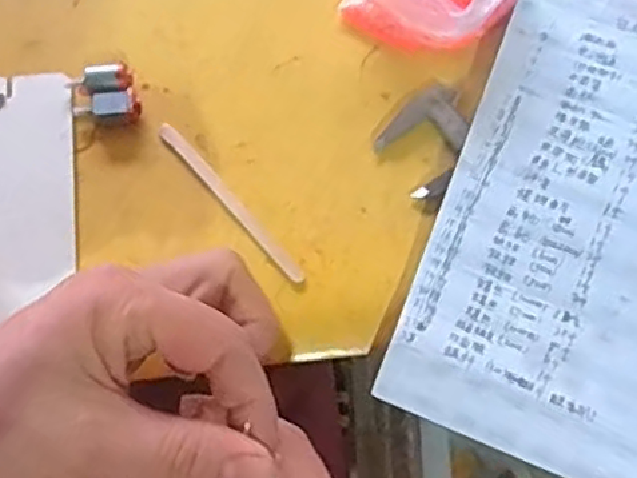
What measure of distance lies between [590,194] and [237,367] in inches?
10.17

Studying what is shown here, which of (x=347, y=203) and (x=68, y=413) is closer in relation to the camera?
(x=68, y=413)

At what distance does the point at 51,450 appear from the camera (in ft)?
0.799

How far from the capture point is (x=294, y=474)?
0.312 metres

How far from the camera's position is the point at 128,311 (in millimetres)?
258

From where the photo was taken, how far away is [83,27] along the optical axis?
0.474 m

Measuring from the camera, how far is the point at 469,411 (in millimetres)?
418

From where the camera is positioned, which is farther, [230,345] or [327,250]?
[327,250]

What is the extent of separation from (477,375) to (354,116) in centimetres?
16.1

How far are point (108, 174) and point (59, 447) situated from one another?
228mm

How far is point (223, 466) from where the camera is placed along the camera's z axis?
10.35 inches

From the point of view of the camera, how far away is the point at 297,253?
43.7 centimetres

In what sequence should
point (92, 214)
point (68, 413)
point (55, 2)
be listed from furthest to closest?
1. point (55, 2)
2. point (92, 214)
3. point (68, 413)

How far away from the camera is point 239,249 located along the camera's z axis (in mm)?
434

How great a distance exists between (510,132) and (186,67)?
7.57 inches

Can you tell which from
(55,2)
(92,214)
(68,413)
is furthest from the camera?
(55,2)

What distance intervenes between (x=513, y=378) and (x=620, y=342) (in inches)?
2.34

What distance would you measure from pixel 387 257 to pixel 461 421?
0.093 m

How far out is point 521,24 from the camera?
18.76 inches

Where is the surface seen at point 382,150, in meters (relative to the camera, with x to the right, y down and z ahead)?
(0.036, -0.051, 0.461)

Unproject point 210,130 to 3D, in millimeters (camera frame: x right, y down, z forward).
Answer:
(-64, -64, 458)

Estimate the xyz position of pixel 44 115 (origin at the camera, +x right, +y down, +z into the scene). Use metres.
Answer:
(-0.160, -0.072, 0.448)
